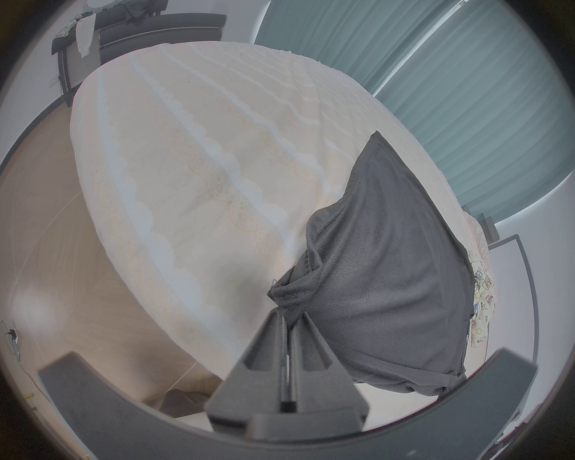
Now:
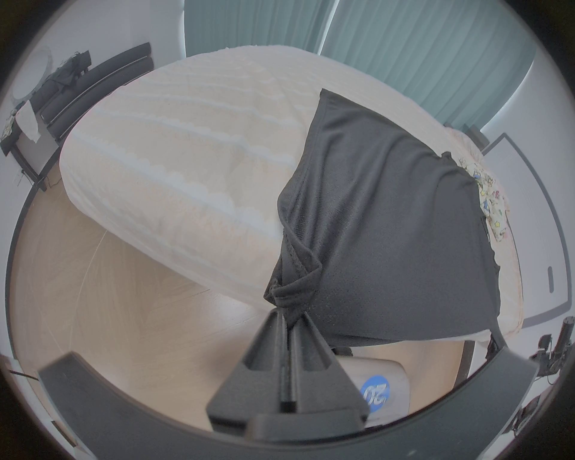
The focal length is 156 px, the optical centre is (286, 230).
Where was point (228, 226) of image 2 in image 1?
[156, 290]
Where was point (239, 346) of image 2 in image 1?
[172, 353]
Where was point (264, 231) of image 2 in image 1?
[197, 317]
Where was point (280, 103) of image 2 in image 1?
[309, 131]
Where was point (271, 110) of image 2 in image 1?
[293, 136]
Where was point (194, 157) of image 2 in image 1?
[162, 165]
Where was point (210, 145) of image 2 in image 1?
[190, 155]
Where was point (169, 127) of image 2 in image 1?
[165, 110]
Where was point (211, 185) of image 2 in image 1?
[159, 219]
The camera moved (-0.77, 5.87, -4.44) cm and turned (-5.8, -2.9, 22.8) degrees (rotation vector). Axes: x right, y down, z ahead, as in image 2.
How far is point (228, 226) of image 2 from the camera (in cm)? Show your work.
Match in image 1: (156, 290)
Lens distortion: too large to triangulate
Depth by eye ~ 12.6 cm
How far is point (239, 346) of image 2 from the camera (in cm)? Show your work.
Match in image 1: (172, 353)
Lens distortion: too large to triangulate
Depth by eye ~ 42.4 cm
